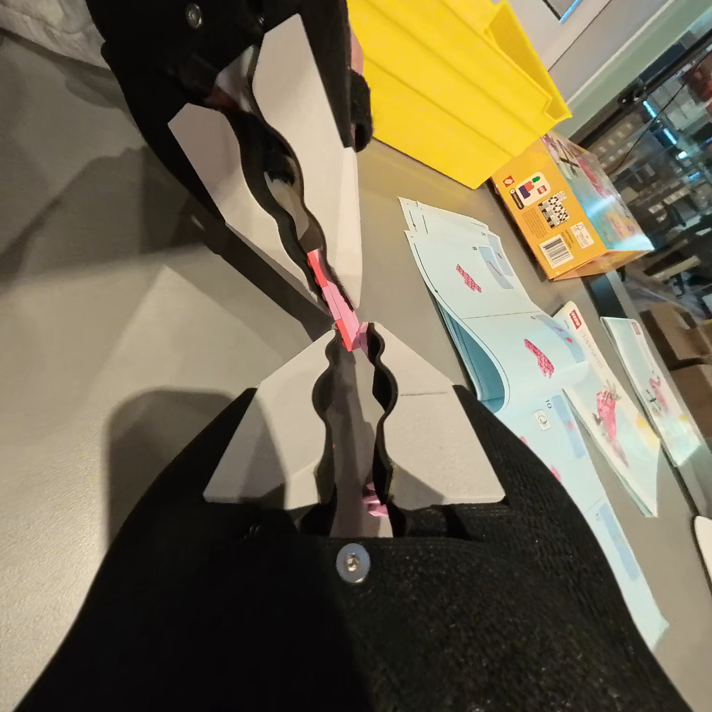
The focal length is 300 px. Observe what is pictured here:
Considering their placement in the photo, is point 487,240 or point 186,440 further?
point 487,240

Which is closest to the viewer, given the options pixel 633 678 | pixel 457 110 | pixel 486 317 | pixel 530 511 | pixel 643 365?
pixel 633 678

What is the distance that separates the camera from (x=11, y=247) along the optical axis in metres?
0.119

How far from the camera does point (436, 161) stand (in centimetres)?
31.9

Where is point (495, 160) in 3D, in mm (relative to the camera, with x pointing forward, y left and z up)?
(325, -152, 212)

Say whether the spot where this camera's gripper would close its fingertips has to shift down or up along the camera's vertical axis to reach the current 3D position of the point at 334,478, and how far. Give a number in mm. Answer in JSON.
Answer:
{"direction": "down", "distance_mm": 75}

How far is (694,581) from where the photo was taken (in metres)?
0.280

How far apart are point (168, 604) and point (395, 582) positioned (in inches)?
1.38

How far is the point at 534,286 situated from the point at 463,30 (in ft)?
0.787

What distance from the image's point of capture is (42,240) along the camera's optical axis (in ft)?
0.411

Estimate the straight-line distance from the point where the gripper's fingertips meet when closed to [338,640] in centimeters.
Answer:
12.3

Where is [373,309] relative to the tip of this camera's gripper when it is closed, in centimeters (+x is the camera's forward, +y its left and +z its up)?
(5.3, -1.3, 1.9)

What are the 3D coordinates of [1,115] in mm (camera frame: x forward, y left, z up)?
(136, 161, 109)

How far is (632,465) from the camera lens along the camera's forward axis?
0.300 meters

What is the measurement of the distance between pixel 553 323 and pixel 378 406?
0.659 ft

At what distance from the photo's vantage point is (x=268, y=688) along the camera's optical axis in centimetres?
3.8

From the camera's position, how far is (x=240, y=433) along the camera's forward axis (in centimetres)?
7.9

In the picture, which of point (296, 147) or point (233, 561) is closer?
point (233, 561)

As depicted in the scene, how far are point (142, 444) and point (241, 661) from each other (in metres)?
0.103

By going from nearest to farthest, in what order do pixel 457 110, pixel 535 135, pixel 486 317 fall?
pixel 486 317 < pixel 457 110 < pixel 535 135

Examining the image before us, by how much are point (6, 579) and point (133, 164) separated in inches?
7.19

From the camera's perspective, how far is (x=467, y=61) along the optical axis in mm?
234

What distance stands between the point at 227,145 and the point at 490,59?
0.245 m

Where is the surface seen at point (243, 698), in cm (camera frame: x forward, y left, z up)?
(3.8, 1.4, -4.3)

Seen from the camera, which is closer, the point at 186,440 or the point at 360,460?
the point at 186,440

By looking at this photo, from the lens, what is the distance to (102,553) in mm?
101

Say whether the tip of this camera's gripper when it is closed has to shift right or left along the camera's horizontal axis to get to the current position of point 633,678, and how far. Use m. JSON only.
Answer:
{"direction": "right", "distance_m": 0.038}
